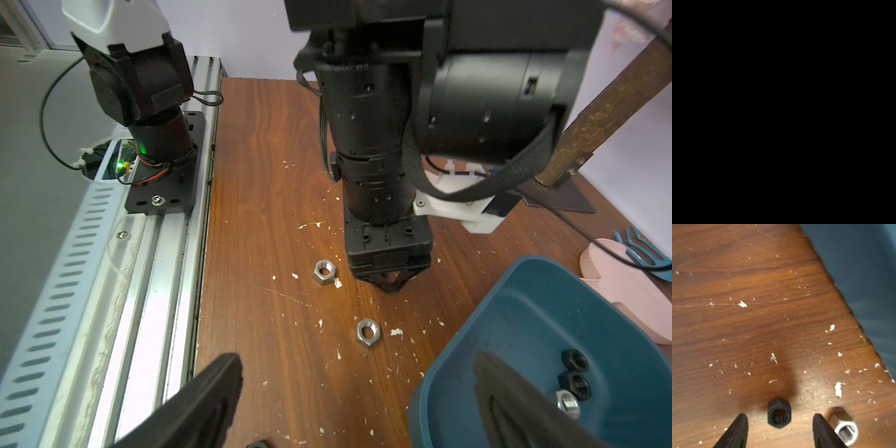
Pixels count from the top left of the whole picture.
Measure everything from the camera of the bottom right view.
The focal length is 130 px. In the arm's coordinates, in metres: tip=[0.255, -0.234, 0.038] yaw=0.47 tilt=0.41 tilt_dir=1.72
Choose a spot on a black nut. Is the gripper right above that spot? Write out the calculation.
Black nut: at (779, 419)
Spot straight below the gripper: (777, 407)
Error right in the picture ≈ 0.002 m
Error up in the picture ≈ -0.011 m
Picture right, in the arm's axes = (cos(yaw), sin(yaw)) = (cos(0.47), sin(0.47)) = (0.892, 0.453)
Picture up, in the arm's axes = (-sin(yaw), cos(yaw)) = (-0.453, 0.892)
Move = error right × picture right + error up × picture up = 0.002 × (0.892, 0.453) + (-0.011) × (-0.453, 0.892) = (0.007, -0.009) m
Target = tip + move = (0.255, -0.234) + (0.007, -0.009) = (0.262, -0.243) m
Length of the move = √(0.007² + (-0.009)²) = 0.011 m
Lined up (within 0.02 m)? 0.011 < 0.02, so yes
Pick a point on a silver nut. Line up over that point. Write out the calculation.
Silver nut: at (845, 431)
Spot straight below the gripper: (777, 407)
Error right in the picture ≈ 0.065 m
Error up in the picture ≈ -0.027 m
Picture right, in the arm's axes = (cos(yaw), sin(yaw)) = (cos(0.47), sin(0.47)) = (0.892, 0.453)
Picture up, in the arm's axes = (-sin(yaw), cos(yaw)) = (-0.453, 0.892)
Move = error right × picture right + error up × picture up = 0.065 × (0.892, 0.453) + (-0.027) × (-0.453, 0.892) = (0.070, 0.005) m
Target = tip + move = (0.255, -0.234) + (0.070, 0.005) = (0.325, -0.229) m
Length of the move = √(0.070² + 0.005²) = 0.070 m
Lined up before moving (within 0.02 m)? 0.070 ≥ 0.02, so no
